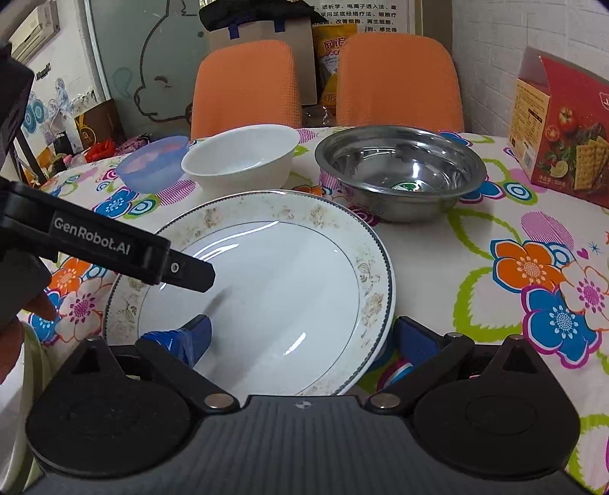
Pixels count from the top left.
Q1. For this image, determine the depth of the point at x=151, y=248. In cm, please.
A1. 10.4 centimetres

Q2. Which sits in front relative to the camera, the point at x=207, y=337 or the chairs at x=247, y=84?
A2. the point at x=207, y=337

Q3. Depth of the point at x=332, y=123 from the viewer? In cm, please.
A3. 97.7 centimetres

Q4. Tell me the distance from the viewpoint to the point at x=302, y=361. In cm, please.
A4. 14.0 centimetres

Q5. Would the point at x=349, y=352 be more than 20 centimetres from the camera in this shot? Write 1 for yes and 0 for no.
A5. 0

